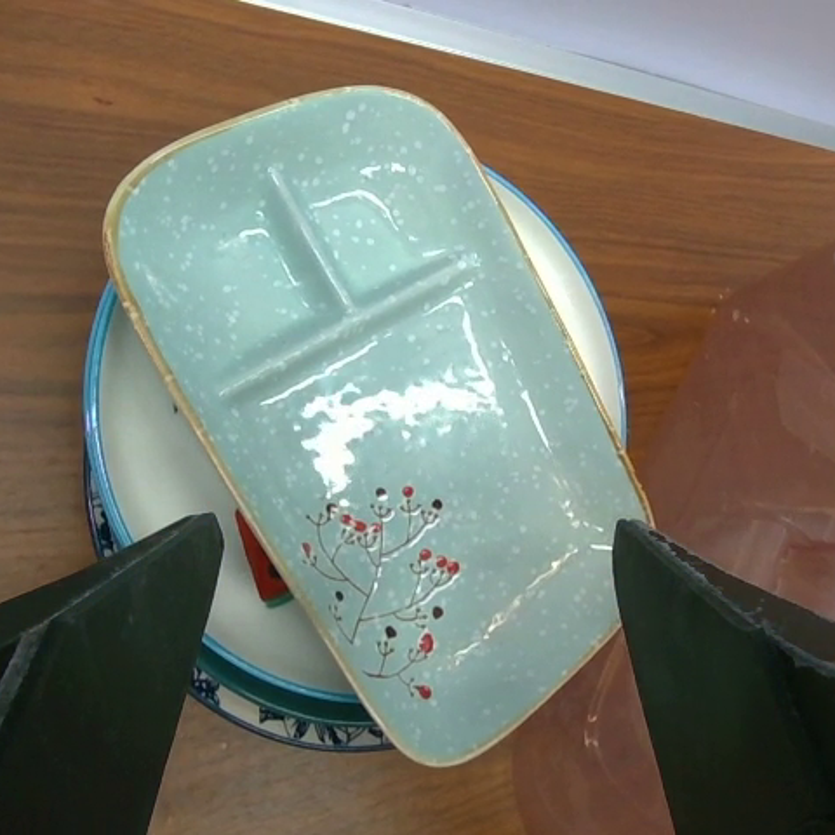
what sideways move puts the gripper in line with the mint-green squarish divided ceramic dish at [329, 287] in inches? left 1.3 inches
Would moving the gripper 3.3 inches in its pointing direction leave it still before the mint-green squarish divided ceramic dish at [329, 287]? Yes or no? yes
